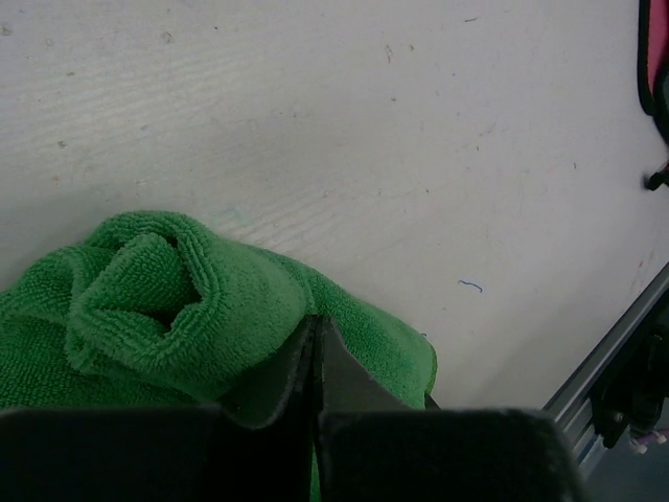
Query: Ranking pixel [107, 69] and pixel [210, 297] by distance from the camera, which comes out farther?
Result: pixel [107, 69]
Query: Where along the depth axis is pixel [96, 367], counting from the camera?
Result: about 10.6 cm
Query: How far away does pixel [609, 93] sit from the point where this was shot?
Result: about 31.2 cm
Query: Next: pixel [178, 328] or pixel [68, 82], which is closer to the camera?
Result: pixel [178, 328]
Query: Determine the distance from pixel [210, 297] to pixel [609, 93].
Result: about 34.7 cm
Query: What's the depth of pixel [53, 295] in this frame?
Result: about 10.7 cm
